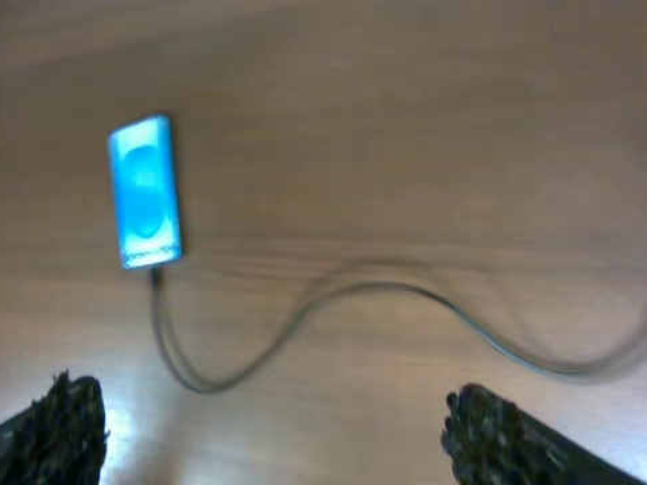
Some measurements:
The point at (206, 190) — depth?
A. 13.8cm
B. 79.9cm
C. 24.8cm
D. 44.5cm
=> D
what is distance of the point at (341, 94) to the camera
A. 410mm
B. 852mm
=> A
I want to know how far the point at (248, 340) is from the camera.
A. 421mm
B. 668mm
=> A
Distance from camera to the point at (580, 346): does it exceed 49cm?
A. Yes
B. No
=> B
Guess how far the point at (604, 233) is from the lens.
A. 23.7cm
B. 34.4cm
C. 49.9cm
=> B
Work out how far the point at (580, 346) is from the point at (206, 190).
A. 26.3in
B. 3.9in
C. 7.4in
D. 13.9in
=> D
